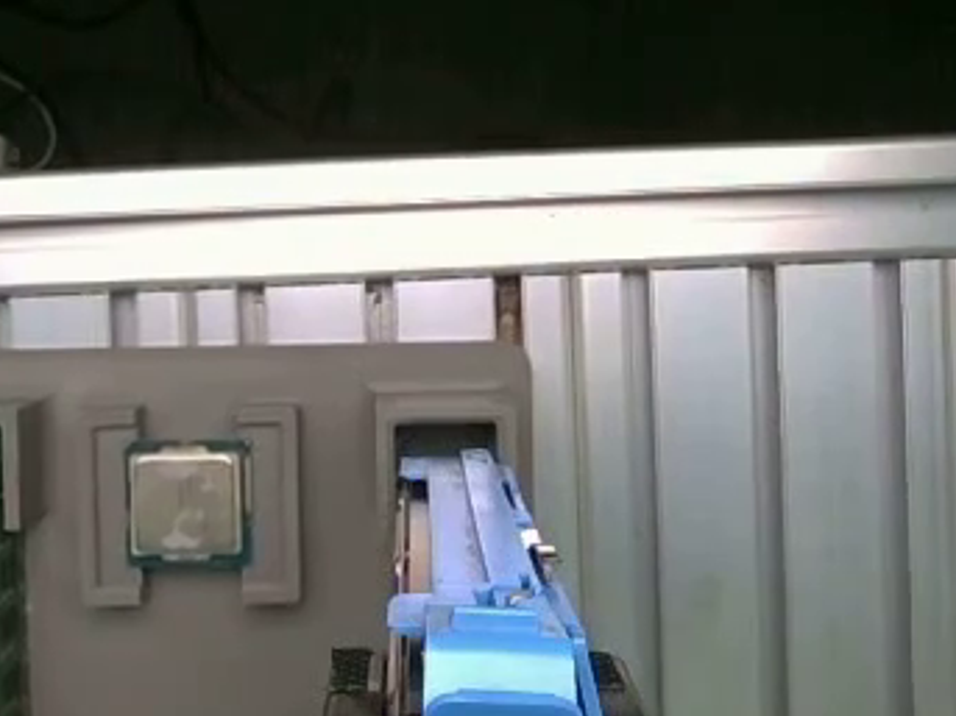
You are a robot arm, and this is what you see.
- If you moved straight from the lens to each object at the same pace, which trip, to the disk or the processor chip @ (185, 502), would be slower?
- the processor chip
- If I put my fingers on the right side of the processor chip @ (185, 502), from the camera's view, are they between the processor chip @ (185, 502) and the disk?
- yes
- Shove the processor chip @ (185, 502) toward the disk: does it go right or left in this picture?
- right
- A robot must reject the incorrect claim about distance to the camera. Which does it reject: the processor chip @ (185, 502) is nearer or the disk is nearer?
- the processor chip is nearer
